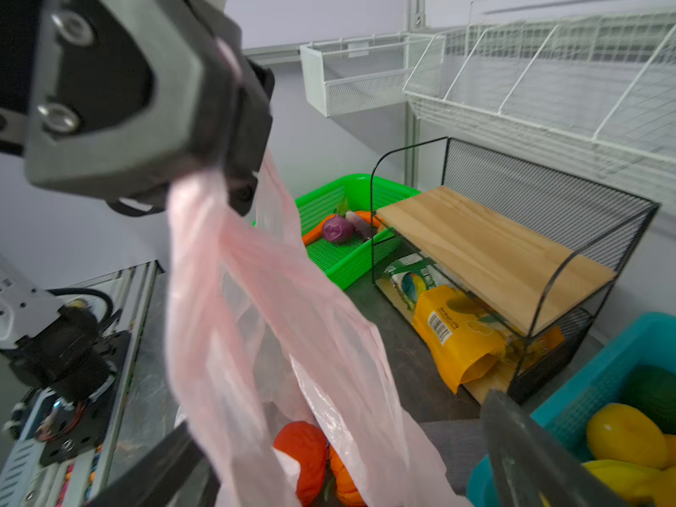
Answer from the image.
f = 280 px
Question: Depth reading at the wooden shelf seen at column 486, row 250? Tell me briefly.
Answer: Looks like 363 millimetres.

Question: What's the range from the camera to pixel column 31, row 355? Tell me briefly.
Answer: 373 millimetres.

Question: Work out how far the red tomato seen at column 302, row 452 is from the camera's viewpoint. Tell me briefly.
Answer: It's roughly 300 millimetres from the lens.

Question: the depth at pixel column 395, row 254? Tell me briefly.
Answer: 576 millimetres, roughly.

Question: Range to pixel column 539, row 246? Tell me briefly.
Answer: The depth is 358 millimetres.

